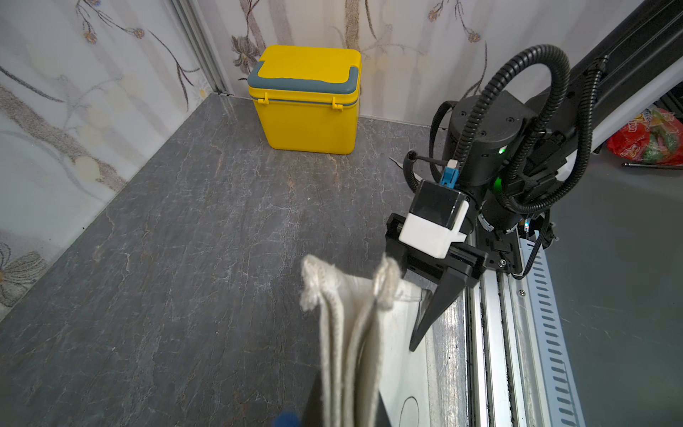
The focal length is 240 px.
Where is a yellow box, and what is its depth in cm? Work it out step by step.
Position in the image: (304, 82)
Edge pixels: (249, 94), (358, 102)
Apparent size = √((358 − 249)² + (102 − 94)²) = 109 px
Actual size ≈ 19.8 cm
Depth = focal length × actual size ÷ apparent size = 240 × 19.8 ÷ 109 = 43.6 cm
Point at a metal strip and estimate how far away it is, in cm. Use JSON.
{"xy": [558, 378], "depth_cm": 32.6}
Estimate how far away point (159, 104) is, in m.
0.551
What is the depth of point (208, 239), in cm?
43.0
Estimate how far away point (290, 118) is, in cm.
46.8
